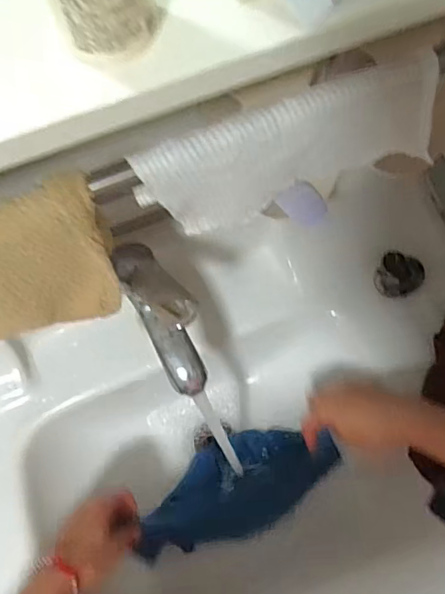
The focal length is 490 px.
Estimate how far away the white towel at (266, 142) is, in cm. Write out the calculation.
Opposite edges: (143, 191), (436, 94)
True size ≈ 21.6 cm
Apparent size = √((436 − 143)² + (191 − 94)²) = 309 px
Distance = focal length × true size / apparent size = 490 × 21.6 / 309 = 34.3 cm
